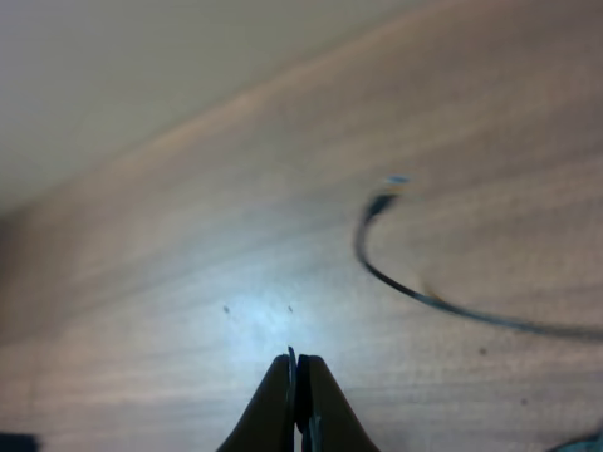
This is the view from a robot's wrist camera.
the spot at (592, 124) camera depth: 12.6 inches
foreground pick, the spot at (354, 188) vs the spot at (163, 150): the spot at (354, 188)
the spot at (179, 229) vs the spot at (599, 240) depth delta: 9.6 inches
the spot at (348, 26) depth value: 18.6 inches
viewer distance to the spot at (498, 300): 12.4 inches
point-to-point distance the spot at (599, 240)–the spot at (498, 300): 3.3 inches
